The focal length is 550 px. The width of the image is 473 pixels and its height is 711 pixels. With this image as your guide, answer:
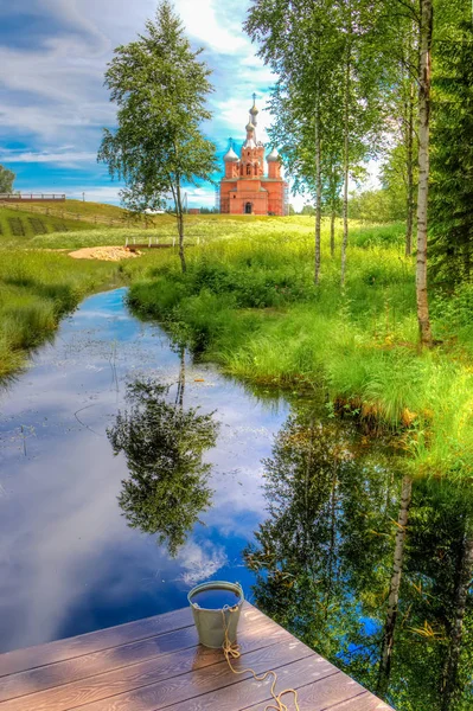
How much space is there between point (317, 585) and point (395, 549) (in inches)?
36.4

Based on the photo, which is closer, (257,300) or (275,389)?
(275,389)

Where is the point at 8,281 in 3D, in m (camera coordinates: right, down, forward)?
(-7.53, -2.45, 18.05)

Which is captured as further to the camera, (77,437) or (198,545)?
(77,437)

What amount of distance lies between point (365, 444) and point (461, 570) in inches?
111

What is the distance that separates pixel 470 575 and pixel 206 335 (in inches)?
395

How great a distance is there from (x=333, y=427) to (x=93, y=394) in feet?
14.4

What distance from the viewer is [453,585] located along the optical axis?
440cm

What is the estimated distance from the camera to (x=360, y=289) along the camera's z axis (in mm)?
15180

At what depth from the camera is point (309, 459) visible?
6.89m

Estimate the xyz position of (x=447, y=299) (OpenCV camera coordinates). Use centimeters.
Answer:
(440, -117, 1138)

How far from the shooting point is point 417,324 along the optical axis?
33.1 feet

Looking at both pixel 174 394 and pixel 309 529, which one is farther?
pixel 174 394

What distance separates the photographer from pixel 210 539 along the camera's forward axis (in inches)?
205

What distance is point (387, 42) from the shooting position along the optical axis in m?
10.7

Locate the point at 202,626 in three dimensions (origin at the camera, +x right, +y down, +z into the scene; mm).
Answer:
(-193, 1525, 3072)

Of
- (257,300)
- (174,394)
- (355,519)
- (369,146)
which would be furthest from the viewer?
(369,146)

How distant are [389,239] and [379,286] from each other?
471 inches

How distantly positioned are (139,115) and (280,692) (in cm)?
2161

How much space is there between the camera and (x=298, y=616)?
405 centimetres

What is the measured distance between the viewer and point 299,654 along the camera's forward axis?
3064mm

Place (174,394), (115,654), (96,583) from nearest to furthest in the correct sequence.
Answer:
(115,654) < (96,583) < (174,394)

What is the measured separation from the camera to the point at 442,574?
452cm
